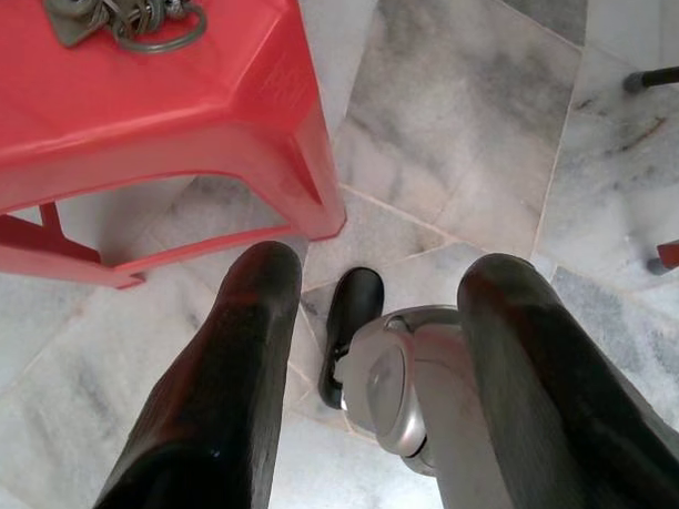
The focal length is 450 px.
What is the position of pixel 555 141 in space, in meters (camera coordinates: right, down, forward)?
(0.323, -0.169, 0.669)

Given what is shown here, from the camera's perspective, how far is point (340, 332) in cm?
61.8

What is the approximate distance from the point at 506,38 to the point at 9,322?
81.7 cm

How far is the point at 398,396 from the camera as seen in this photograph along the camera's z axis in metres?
0.275

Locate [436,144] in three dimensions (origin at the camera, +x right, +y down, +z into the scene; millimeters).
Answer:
(142, -160, 659)

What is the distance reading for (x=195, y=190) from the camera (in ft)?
2.090

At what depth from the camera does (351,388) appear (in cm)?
38.2

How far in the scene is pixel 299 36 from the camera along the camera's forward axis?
210 millimetres

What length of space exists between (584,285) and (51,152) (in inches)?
27.10

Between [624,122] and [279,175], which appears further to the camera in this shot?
[624,122]

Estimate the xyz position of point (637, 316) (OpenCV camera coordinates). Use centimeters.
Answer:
(45.0, 9.4, 67.0)

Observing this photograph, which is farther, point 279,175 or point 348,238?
point 348,238

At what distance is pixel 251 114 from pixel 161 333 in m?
0.507

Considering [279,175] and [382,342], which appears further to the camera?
[382,342]

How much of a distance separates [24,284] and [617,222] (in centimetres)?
85.8

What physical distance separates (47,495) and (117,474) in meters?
0.740

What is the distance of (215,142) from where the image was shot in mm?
217

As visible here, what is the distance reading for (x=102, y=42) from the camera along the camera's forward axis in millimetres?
181

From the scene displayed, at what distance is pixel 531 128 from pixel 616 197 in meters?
0.167

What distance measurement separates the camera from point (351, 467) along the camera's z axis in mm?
637

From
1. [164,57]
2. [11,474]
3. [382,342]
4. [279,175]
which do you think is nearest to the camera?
[164,57]

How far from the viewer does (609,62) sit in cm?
67.7

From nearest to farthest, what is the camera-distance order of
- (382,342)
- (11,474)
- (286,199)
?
(382,342) → (286,199) → (11,474)
